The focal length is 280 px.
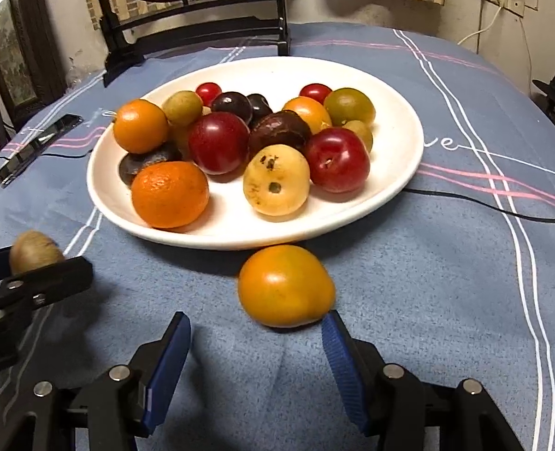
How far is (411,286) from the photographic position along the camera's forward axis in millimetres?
132

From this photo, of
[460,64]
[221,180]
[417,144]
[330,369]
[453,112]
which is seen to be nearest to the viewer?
[330,369]

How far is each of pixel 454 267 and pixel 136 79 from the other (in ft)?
1.63

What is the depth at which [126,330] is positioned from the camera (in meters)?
0.13

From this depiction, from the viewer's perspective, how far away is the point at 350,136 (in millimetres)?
149

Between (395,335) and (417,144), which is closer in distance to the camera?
(395,335)

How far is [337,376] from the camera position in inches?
3.67

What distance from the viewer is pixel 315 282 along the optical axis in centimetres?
11.2

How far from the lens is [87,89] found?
16.59 inches

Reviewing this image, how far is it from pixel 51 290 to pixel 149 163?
4.18 inches

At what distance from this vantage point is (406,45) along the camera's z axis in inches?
15.15

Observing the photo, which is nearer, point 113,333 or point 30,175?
point 113,333

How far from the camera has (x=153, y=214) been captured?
138 millimetres

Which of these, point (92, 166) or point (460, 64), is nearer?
point (92, 166)

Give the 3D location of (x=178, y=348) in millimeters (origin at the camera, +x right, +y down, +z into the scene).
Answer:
(-37, 46, 95)

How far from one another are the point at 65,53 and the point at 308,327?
1835mm

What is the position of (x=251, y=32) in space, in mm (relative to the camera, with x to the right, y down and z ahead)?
(-39, -349, 422)

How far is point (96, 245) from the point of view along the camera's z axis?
16.8cm

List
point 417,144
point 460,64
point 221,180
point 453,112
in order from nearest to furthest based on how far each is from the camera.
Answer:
point 417,144
point 221,180
point 453,112
point 460,64

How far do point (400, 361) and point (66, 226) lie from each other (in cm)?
24.6

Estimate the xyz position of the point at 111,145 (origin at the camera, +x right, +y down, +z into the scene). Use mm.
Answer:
(-139, -70, 205)

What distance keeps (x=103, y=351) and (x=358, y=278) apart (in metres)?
0.14

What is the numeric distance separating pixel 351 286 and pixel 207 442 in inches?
3.95
